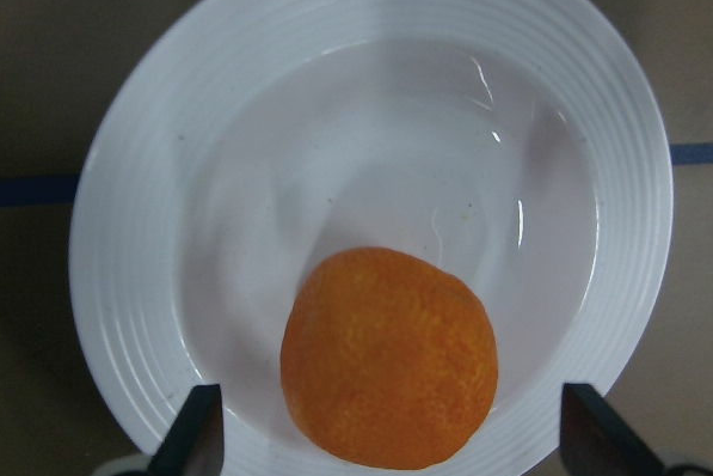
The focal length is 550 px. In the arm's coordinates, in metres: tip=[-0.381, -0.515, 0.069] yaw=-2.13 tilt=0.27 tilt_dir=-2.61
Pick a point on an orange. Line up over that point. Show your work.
Orange: at (389, 364)
Where the gripper would land: (375, 379)
Error right in the picture: about 0.005 m
Error up in the picture: about 0.005 m
Picture right, in the arm's axes = (cos(yaw), sin(yaw)) = (cos(-2.13), sin(-2.13)) = (-0.531, -0.848)
Picture up, in the arm's axes = (-sin(yaw), cos(yaw)) = (0.848, -0.531)
Move = error right * picture right + error up * picture up = 0.005 * (-0.531, -0.848) + 0.005 * (0.848, -0.531) = (0.002, -0.007) m
New position = tip + move = (-0.381, -0.515) + (0.002, -0.007) = (-0.379, -0.522) m
Length of the move = sqrt(0.002^2 + (-0.007)^2) = 0.007 m
Lined up already (within 0.02 m)? 0.007 < 0.02, so yes
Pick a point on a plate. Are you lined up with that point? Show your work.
Plate: at (413, 92)
Where the gripper would land: (375, 379)
Error right in the picture: about 0.029 m
Error up in the picture: about 0.084 m
Picture right, in the arm's axes = (cos(yaw), sin(yaw)) = (cos(-2.13), sin(-2.13)) = (-0.531, -0.848)
Picture up, in the arm's axes = (-sin(yaw), cos(yaw)) = (0.848, -0.531)
Move = error right * picture right + error up * picture up = 0.029 * (-0.531, -0.848) + 0.084 * (0.848, -0.531) = (0.056, -0.069) m
New position = tip + move = (-0.381, -0.515) + (0.056, -0.069) = (-0.325, -0.584) m
Length of the move = sqrt(0.056^2 + (-0.069)^2) = 0.089 m
Lined up (within 0.02 m)? 0.089 >= 0.02, so no
